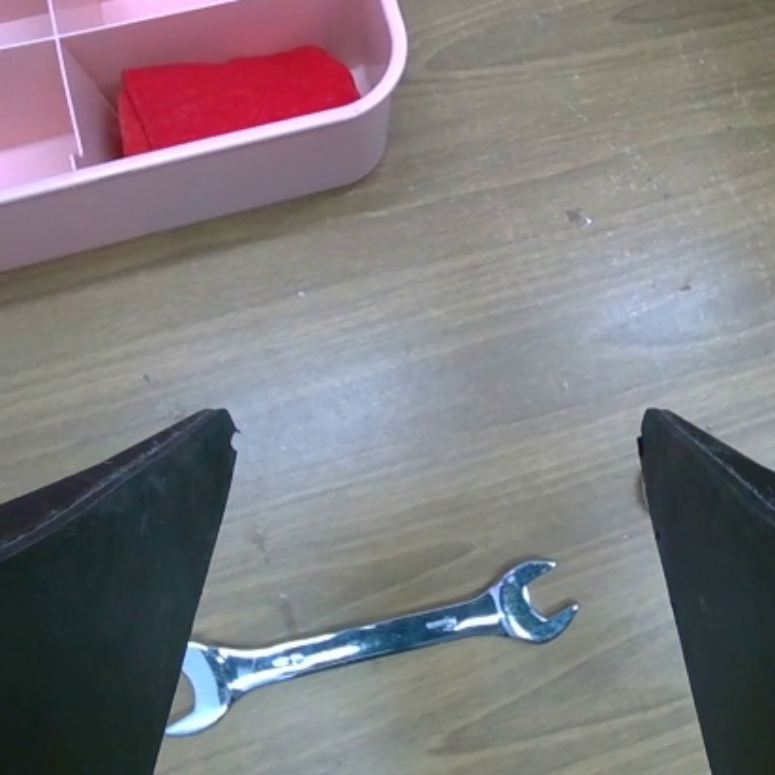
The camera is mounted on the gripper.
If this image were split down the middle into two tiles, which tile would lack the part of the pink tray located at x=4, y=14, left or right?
right

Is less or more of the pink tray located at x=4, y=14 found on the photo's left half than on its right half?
more

